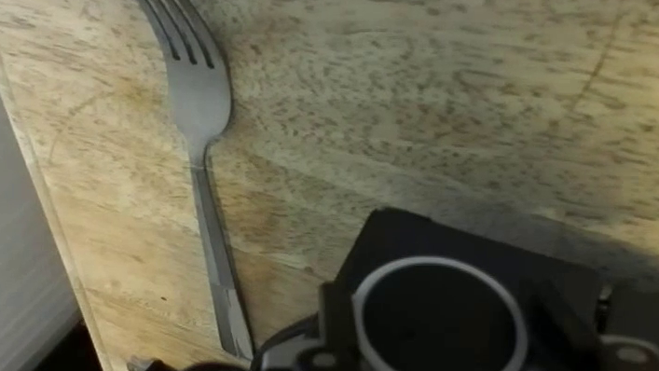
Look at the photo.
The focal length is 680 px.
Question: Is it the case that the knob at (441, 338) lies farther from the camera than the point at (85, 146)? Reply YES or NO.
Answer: NO

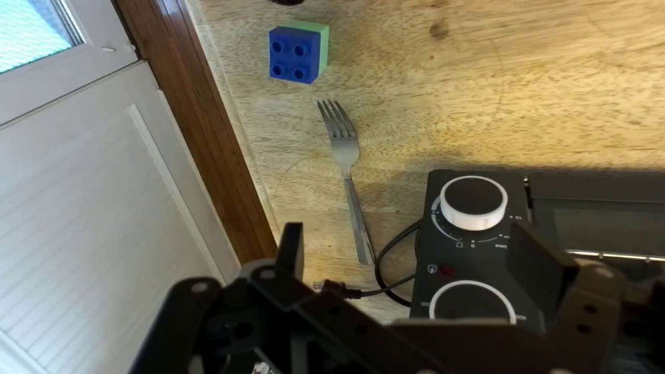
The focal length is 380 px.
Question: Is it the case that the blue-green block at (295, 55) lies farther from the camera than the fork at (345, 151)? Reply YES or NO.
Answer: NO

